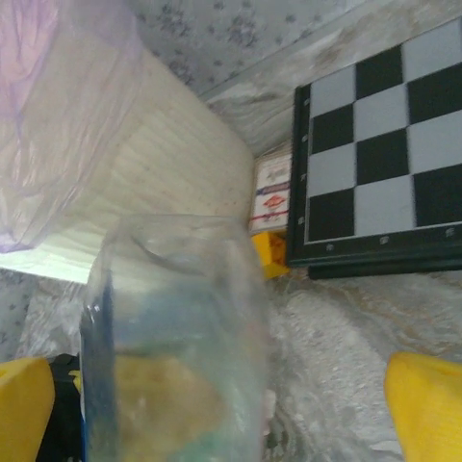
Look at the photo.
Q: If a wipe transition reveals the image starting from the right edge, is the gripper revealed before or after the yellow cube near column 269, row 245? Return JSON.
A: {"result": "after"}
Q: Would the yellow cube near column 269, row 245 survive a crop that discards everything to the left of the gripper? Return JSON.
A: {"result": "yes"}
